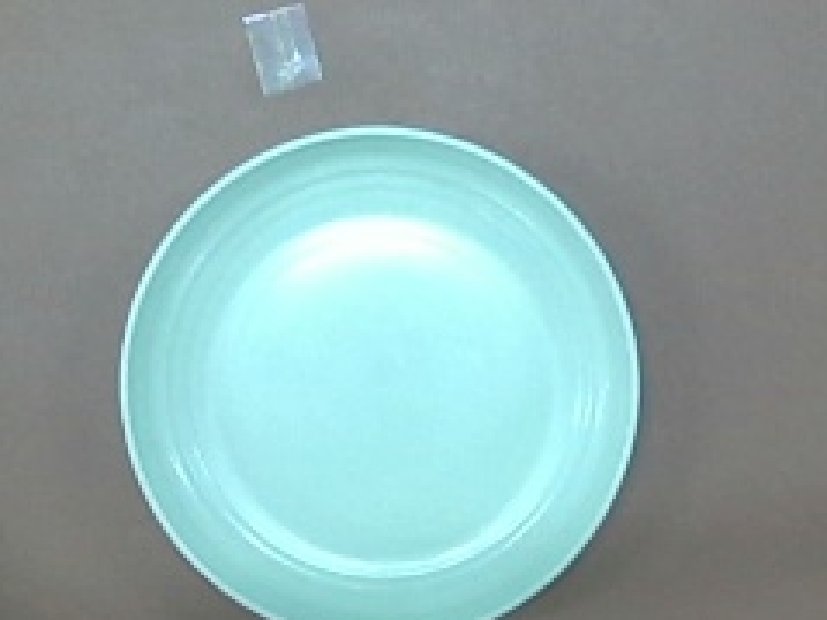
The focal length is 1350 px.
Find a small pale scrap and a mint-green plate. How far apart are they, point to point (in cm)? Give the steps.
Small pale scrap: at (285, 50), depth ≈ 51.5 cm
Mint-green plate: at (378, 358), depth ≈ 53.0 cm
Difference across the image ≈ 12.2 cm
Depth difference = 53.0 - 51.5 = 1.5 cm
Total distance = √(difference across the image² + depth difference²) = √(12.2² + 1.5²) = 12.3 cm
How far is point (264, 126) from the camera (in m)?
0.520
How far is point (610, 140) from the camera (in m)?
0.523
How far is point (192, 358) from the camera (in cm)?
52.2
